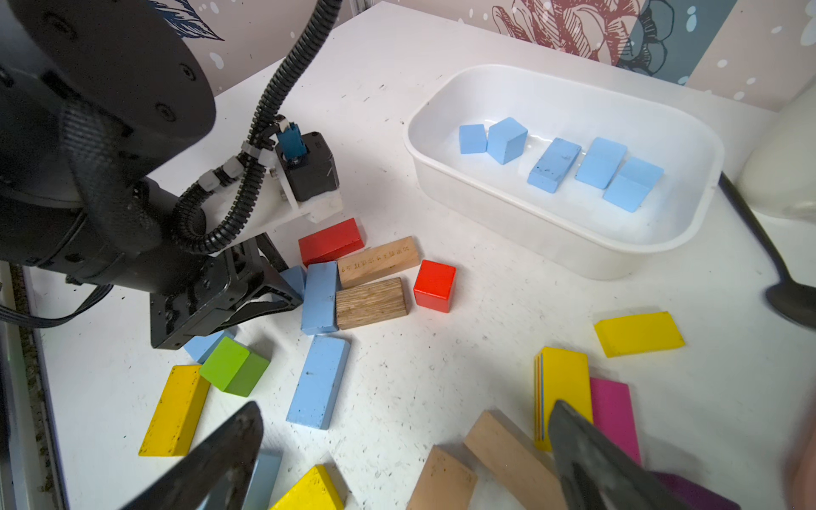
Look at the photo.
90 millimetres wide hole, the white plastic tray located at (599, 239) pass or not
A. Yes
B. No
B
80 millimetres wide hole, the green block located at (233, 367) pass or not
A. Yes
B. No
A
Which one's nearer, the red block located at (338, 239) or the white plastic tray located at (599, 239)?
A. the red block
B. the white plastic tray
B
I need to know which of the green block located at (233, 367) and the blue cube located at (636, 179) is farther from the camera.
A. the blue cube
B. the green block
A
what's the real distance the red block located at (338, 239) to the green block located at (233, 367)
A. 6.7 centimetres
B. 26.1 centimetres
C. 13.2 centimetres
C
